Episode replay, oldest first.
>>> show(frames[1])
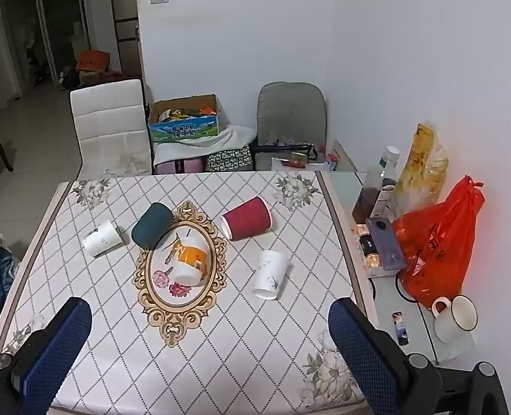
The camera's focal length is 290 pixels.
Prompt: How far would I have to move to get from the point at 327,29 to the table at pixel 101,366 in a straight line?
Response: Approximately 163.4 centimetres.

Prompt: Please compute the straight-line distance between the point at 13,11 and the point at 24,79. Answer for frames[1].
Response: Approximately 135.4 centimetres.

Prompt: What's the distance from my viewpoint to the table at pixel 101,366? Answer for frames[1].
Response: Approximately 44.1 centimetres.

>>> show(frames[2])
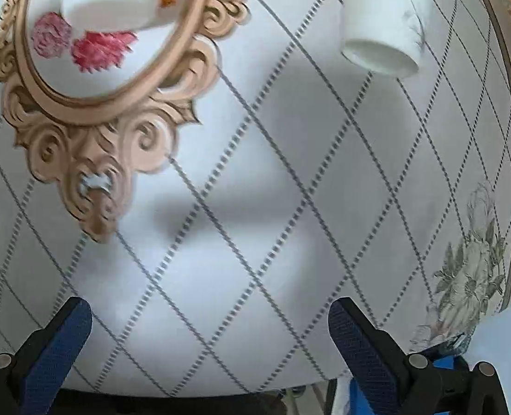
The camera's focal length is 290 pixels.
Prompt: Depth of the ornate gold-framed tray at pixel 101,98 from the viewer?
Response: Approximately 18.4 centimetres.

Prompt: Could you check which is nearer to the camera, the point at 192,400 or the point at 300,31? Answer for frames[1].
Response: The point at 192,400.

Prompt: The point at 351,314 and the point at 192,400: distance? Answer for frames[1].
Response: Approximately 47.5 centimetres.

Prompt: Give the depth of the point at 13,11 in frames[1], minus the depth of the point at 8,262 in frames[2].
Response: 237.3 centimetres.

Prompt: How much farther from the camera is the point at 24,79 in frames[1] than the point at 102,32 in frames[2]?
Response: 322.4 centimetres.

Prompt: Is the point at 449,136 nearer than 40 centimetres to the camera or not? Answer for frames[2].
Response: Yep.

